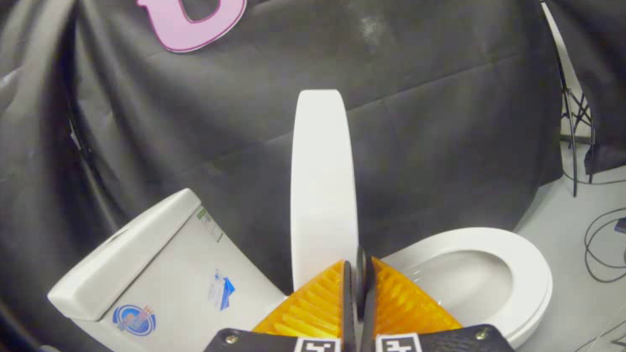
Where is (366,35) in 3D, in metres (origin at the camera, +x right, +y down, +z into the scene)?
(0.121, -0.401, 0.599)

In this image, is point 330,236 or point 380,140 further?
point 380,140

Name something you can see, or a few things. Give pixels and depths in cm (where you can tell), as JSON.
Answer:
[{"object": "thin stand", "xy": [574, 121]}, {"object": "white toilet lid", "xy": [323, 181]}, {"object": "uncovered bowl", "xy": [469, 283], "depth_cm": 40.3}, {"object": "white tank", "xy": [147, 273], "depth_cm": 23.9}, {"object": "white seat", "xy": [529, 268], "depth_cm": 28.8}]

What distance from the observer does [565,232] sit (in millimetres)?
661

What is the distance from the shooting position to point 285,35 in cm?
60.4

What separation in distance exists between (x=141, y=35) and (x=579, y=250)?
1572 mm

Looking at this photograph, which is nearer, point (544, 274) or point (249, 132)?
point (544, 274)

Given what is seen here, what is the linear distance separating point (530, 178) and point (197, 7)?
47.35 inches

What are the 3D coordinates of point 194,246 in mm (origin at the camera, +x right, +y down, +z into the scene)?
(-171, 116, 360)

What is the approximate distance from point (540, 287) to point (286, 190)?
612 millimetres

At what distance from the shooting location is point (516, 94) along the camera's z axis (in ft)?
2.035

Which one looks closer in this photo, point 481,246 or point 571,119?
point 481,246

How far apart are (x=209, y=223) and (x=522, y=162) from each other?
2.885ft

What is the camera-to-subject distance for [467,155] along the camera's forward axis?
26.67 inches

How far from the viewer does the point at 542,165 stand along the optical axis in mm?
728

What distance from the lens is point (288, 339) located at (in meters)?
0.071

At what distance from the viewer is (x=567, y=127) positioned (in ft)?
2.850

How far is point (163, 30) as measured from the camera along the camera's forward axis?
0.587 metres
